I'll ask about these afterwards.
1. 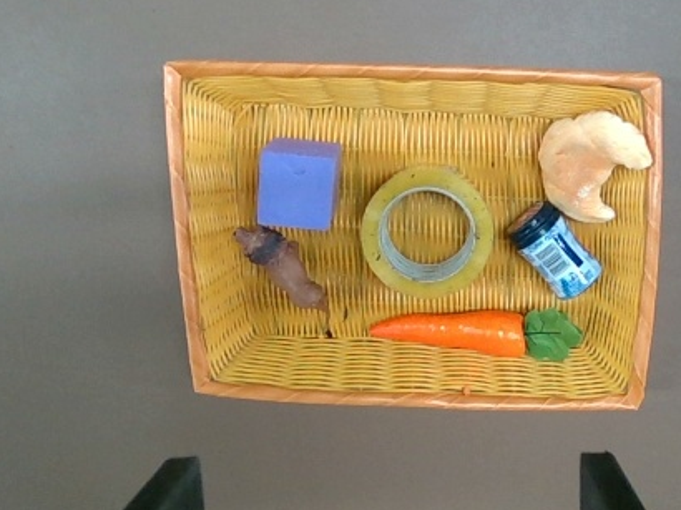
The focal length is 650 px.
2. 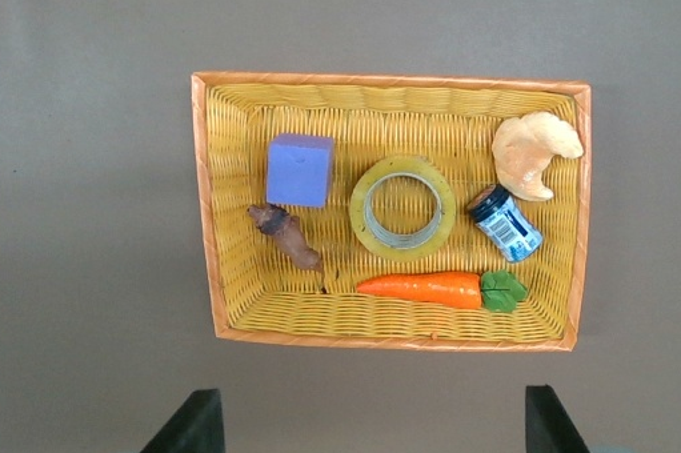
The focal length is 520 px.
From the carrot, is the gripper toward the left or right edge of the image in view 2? left
